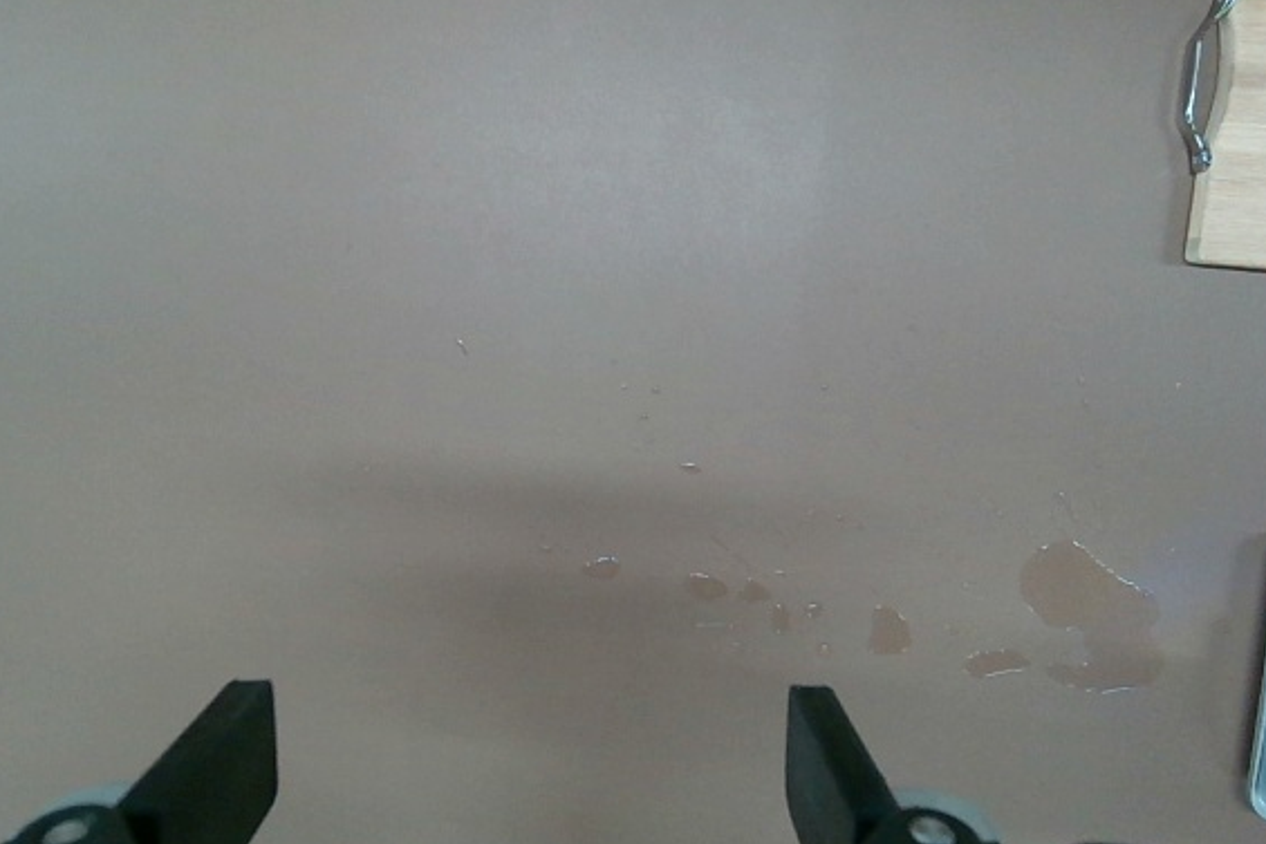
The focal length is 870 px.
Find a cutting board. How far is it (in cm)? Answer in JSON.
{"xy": [1246, 193], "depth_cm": 56.8}
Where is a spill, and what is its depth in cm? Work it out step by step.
Position in the image: (1072, 592)
Edges: (1070, 542), (1119, 689)
Size in pixels = sqrt((1119 - 1070)^2 + (689 - 542)^2) = 155 px
Physical size ≈ 11.3 cm
Depth = focal length * physical size / size in pixels = 870 * 11.3 / 155 = 63.4 cm
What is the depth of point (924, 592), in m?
0.609
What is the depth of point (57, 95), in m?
0.599
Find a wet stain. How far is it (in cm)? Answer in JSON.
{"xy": [989, 663], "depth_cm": 61.2}
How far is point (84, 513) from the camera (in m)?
0.628
